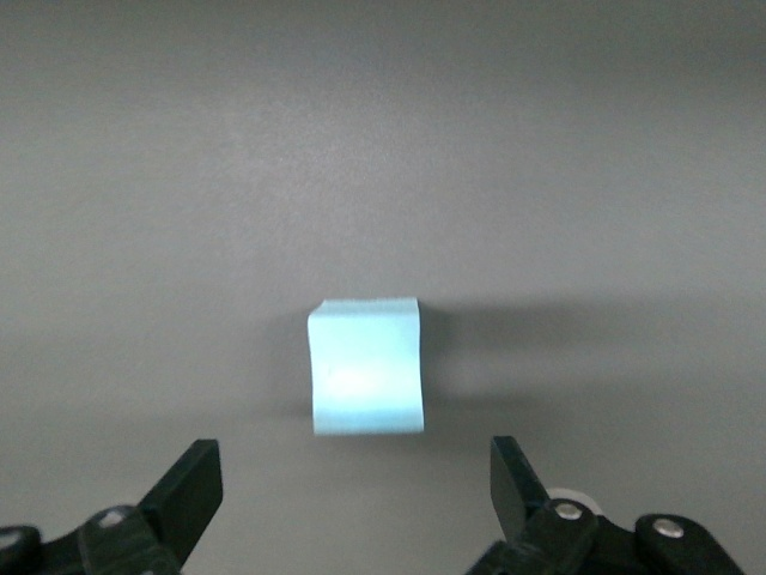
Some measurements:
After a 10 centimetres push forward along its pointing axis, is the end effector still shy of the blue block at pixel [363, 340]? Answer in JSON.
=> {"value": false}
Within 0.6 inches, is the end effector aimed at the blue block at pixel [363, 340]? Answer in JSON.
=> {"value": false}
